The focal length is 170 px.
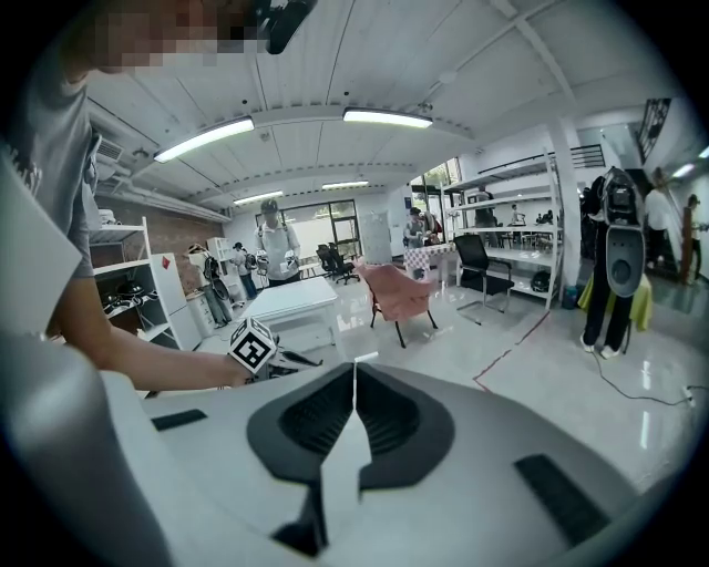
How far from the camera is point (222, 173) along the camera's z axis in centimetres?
224.1

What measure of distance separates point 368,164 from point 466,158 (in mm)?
5510

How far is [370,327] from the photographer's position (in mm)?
2030

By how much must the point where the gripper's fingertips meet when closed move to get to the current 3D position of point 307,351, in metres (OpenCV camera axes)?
(-0.505, 0.651, 1.569)

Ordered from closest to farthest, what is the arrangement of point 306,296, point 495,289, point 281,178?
point 306,296, point 495,289, point 281,178

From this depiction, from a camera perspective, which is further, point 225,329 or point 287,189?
point 287,189

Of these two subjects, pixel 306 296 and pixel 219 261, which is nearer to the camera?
pixel 306 296

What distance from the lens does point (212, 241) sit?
342.0cm

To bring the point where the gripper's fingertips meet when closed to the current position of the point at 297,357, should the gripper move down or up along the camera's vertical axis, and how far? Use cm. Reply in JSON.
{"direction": "down", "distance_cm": 11.1}

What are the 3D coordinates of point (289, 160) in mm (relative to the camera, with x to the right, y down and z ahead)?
(-1226, -2322, 2580)

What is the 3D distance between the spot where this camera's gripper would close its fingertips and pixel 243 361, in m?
0.260

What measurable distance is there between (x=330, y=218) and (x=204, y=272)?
3.381 meters

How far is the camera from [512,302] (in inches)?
69.93

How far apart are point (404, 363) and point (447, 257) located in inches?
83.16

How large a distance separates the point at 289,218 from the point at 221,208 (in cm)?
206.1

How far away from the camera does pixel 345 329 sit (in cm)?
208.9

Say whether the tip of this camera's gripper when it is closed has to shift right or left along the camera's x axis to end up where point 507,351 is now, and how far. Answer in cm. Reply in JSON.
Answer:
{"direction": "right", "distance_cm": 133.2}

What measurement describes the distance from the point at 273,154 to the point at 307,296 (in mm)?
2780

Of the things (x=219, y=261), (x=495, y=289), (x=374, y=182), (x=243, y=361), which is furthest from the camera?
(x=374, y=182)

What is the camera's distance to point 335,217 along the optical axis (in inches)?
182.56

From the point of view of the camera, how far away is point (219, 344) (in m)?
1.998

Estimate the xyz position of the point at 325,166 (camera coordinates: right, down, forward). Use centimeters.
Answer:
(-66.7, -257.5, 318.2)

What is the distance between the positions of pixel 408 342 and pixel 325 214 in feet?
13.834

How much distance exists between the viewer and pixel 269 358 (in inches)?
11.41

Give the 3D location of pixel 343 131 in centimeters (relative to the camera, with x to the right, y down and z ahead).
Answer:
(-18.1, -234.2, 202.8)

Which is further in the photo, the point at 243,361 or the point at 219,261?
the point at 219,261

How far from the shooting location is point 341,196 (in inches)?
178.67
